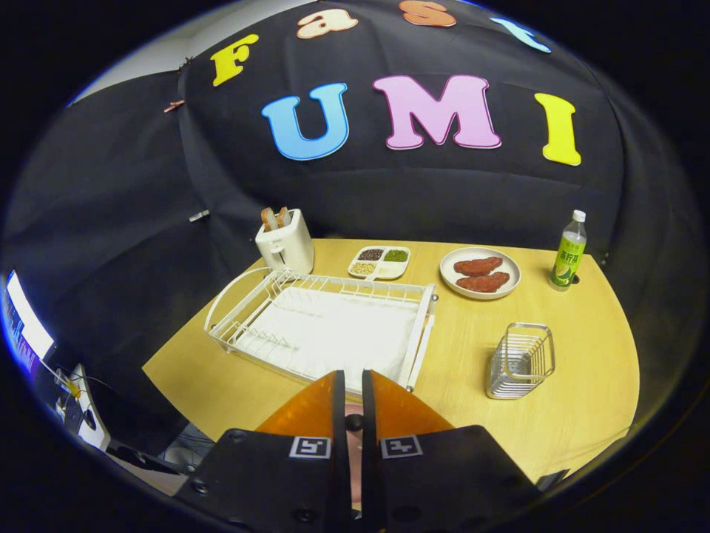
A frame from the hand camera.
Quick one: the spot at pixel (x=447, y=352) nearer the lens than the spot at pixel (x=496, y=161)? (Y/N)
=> Y
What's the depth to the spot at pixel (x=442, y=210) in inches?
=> 28.3 in or so.
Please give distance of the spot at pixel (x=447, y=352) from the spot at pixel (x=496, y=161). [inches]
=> Estimated: 24.5 in.
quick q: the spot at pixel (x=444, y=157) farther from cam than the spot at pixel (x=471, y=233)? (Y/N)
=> N
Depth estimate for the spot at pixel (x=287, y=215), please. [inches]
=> I'd say 26.9 in.
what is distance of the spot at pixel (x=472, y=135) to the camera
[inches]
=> 21.5 in from the camera.
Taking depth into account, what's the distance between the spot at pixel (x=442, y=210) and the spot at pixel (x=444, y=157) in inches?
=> Roughly 7.7 in.
